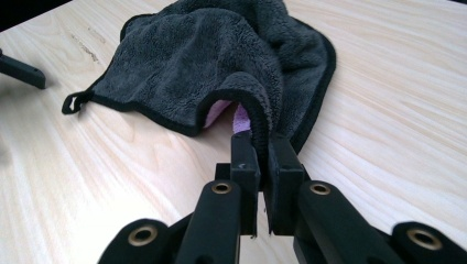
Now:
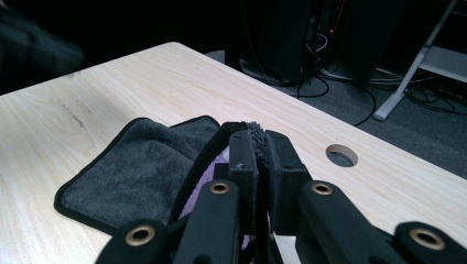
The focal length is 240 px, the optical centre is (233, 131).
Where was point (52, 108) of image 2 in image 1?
[59, 40]
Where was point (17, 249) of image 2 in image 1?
[13, 235]
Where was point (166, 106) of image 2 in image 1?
hidden
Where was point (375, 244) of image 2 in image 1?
on the gripper
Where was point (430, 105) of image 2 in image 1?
out of view
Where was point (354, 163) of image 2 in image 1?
out of view
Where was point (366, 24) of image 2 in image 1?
out of view
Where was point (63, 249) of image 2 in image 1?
[72, 238]
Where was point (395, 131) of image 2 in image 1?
out of view
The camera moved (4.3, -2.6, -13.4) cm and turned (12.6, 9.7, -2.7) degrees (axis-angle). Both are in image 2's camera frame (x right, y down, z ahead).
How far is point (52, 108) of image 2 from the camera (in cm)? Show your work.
Same point in image 1: (59, 40)
Lens distortion: small
With the camera's turn undone = (59, 40) rotated by (-12.6, -9.7, 2.7) degrees = (7, 78)
Shift in x = 7 - 52 = -45 px
Pixels from centre = 7 - 233 = -226 px
Depth = (focal length * move right - pixels from centre * move ahead) / shift = (240 * 4.3 - (-226) * (-13.4)) / (-45) = (1032 - 3028.4) / (-45) = -1996.4 / (-45) = 44.4 cm
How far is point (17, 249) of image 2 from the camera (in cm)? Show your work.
Same point in image 1: (13, 235)
Lens distortion: small
With the camera's turn undone = (13, 235) rotated by (-12.6, -9.7, 2.7) degrees = (-131, 324)
Shift in x = -131 - 17 = -148 px
Pixels from centre = -131 - 233 = -364 px
Depth = (focal length * move right - pixels from centre * move ahead) / shift = (240 * 4.3 - (-364) * (-13.4)) / (-148) = (1032 - 4877.6) / (-148) = -3845.6 / (-148) = 26.0 cm
